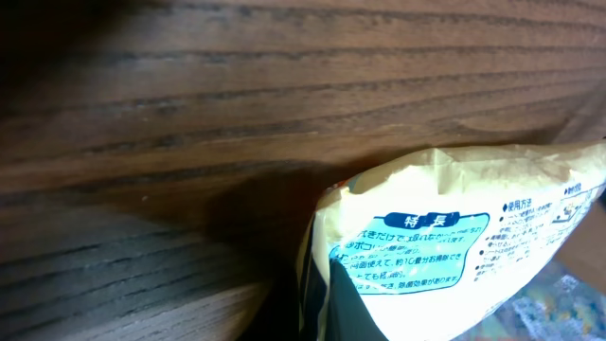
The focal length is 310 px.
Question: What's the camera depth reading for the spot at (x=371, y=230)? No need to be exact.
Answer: The estimated depth of the spot at (x=371, y=230) from the camera is 9 centimetres.

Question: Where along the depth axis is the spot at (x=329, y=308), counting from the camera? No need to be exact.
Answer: The scene depth at the spot at (x=329, y=308) is 7 centimetres.

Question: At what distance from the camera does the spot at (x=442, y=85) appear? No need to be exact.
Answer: In camera coordinates, the spot at (x=442, y=85) has a depth of 8 centimetres.

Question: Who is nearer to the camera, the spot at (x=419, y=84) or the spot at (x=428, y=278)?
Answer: Out of the spot at (x=419, y=84) and the spot at (x=428, y=278), closest to the camera is the spot at (x=419, y=84).

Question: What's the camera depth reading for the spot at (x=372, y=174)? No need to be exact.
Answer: The distance from the camera to the spot at (x=372, y=174) is 8 centimetres.

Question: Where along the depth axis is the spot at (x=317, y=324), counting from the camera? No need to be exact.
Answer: In camera coordinates, the spot at (x=317, y=324) has a depth of 7 centimetres.

